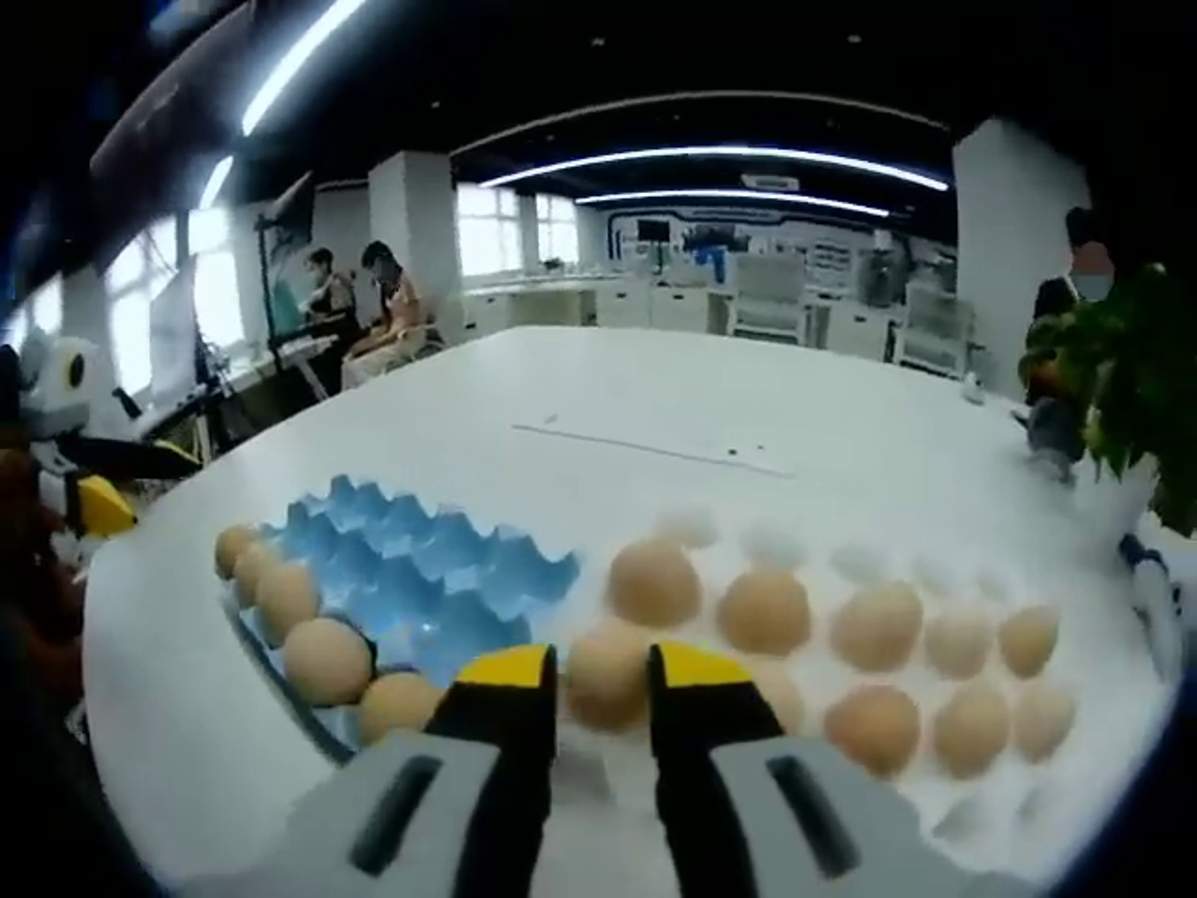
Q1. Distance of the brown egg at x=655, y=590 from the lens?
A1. 15.6 centimeters

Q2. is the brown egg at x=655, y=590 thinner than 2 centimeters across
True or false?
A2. False

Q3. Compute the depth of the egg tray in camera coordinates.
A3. 17.8 centimeters

